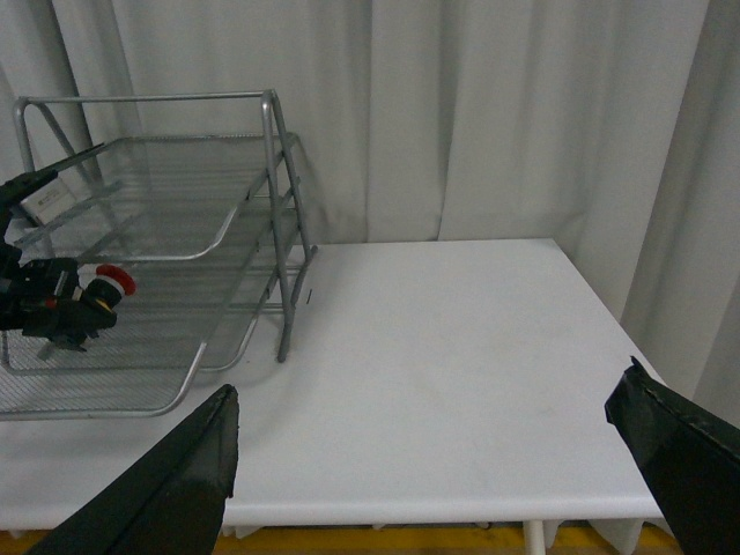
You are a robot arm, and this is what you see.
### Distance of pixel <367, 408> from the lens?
449 millimetres

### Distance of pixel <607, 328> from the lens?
551 millimetres

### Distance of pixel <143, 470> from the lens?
74 millimetres

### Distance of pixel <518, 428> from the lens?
422 millimetres

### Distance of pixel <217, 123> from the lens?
633 millimetres

